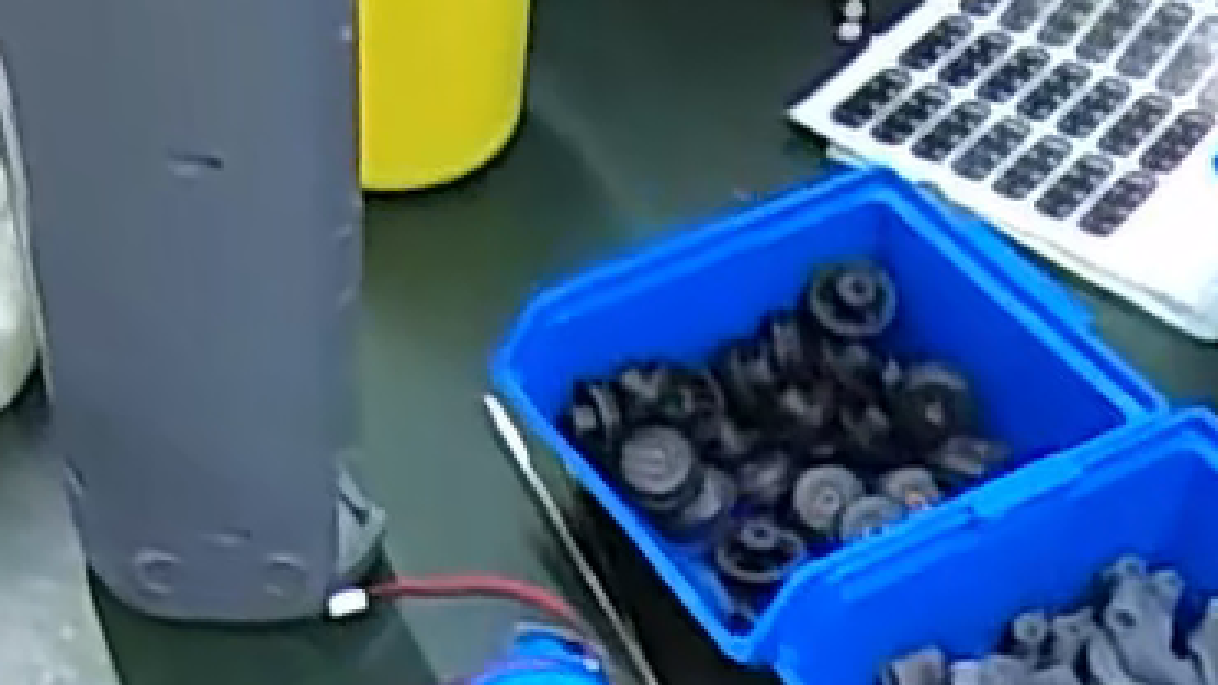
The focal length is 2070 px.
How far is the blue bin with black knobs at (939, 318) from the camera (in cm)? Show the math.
Endpoints: (608, 518), (1021, 258)
Real span: about 13.0 cm
Span in the image = sqrt((1021 - 608)^2 + (518 - 258)^2) = 488 px
Depth = focal length * real span / span in the image = 2070 * 13.0 / 488 = 55.1 cm
